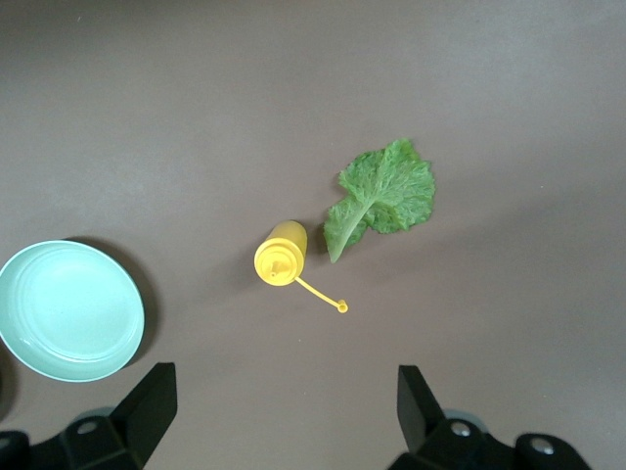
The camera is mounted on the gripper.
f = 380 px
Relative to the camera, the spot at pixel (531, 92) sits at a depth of 46.6 centimeters.
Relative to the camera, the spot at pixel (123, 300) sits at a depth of 50.7 centimeters.
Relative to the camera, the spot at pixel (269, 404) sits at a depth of 54.8 centimeters.
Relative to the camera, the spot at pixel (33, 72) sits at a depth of 46.3 centimeters.
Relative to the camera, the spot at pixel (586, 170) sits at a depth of 48.4 centimeters.
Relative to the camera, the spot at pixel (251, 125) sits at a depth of 47.4 centimeters.
